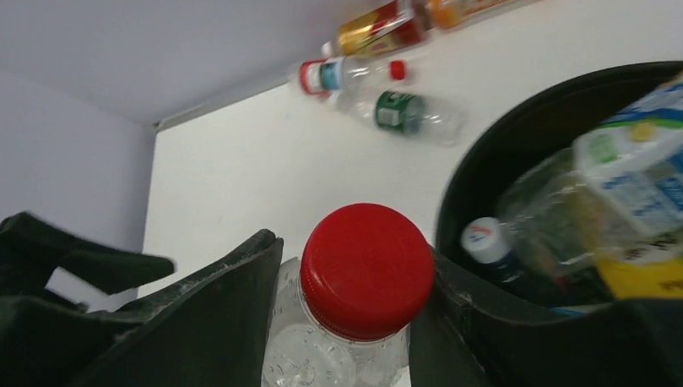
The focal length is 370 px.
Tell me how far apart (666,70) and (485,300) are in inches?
9.27

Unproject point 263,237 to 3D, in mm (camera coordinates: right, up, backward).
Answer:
(-28, -16, -131)

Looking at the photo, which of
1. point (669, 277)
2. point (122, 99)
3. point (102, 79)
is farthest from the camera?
point (122, 99)

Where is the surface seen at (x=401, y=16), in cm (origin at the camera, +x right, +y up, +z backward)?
(9.5, 28.0, -57.2)

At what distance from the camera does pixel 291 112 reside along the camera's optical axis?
738 millimetres

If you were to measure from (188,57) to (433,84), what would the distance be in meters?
0.50

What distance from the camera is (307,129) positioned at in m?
0.70

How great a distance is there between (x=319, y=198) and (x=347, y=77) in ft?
0.70

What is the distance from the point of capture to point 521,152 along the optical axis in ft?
0.96

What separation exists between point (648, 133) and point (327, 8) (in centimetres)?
56.0

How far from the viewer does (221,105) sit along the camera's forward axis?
0.86 m

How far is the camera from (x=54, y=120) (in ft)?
2.65

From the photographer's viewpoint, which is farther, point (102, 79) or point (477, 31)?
point (102, 79)

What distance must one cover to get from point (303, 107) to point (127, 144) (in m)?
0.53

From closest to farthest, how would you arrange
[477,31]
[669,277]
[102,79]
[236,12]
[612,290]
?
[669,277]
[612,290]
[477,31]
[236,12]
[102,79]

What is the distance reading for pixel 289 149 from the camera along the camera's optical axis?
719 mm

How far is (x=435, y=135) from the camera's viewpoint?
1.795 ft

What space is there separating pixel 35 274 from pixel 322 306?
29.9 centimetres

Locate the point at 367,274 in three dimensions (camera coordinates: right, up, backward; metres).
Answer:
(0.007, -0.020, -0.092)

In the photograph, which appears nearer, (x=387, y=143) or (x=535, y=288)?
(x=535, y=288)

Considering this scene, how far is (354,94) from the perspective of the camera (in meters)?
0.63

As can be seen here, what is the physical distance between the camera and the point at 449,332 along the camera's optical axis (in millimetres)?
79

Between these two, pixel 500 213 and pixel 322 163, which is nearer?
pixel 500 213
